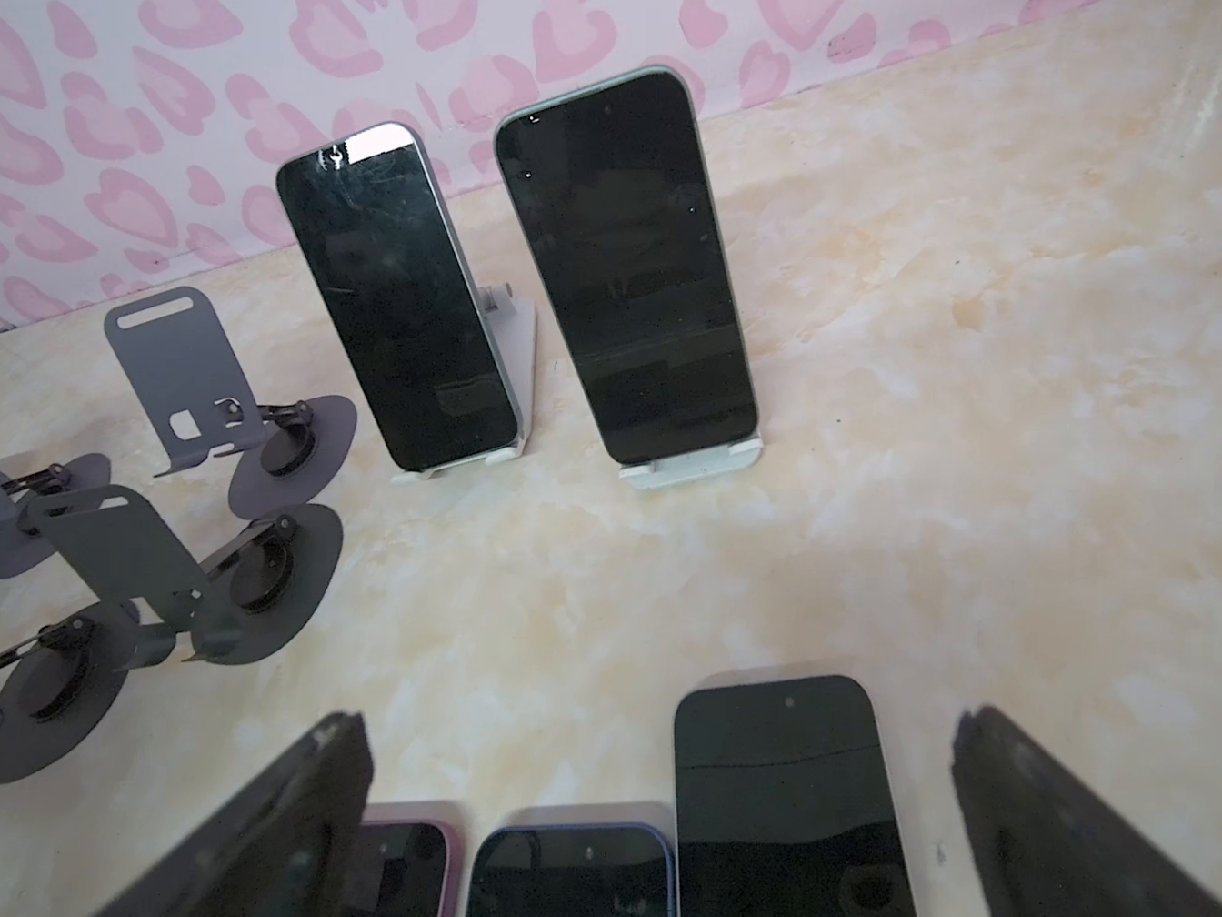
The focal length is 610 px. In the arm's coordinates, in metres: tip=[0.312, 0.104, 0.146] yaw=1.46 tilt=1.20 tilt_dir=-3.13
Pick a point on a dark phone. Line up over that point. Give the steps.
Dark phone: at (791, 847)
Where the gripper would land: (777, 858)
Offset right in the image ≈ 0.005 m
Offset up in the image ≈ 0.003 m
Image right, in the arm's axes = (cos(yaw), sin(yaw)) = (cos(1.46), sin(1.46)) = (0.111, 0.994)
Image up, in the arm's axes = (-sin(yaw), cos(yaw)) = (-0.994, 0.111)
Move = offset right × image right + offset up × image up = 0.005 × (0.111, 0.994) + 0.003 × (-0.994, 0.111) = (-0.002, 0.005) m
Goal = tip + move = (0.312, 0.104) + (-0.002, 0.005) = (0.310, 0.109) m
Length of the move = √((-0.002)² + 0.005²) = 0.005 m
Already lined up (within 0.02 m)? 0.005 < 0.02, so yes
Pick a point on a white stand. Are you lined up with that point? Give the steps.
White stand: at (730, 457)
Where the gripper would land: (777, 858)
Offset right in the image ≈ -0.003 m
Offset up in the image ≈ 0.139 m
Image right, in the arm's axes = (cos(yaw), sin(yaw)) = (cos(1.46), sin(1.46)) = (0.111, 0.994)
Image up, in the arm's axes = (-sin(yaw), cos(yaw)) = (-0.994, 0.111)
Move = offset right × image right + offset up × image up = -0.003 × (0.111, 0.994) + 0.139 × (-0.994, 0.111) = (-0.138, 0.012) m
Goal = tip + move = (0.312, 0.104) + (-0.138, 0.012) = (0.174, 0.116) m
Length of the move = √((-0.138)² + 0.012²) = 0.139 m
Lined up (within 0.02 m)? 0.139 ≥ 0.02, so no
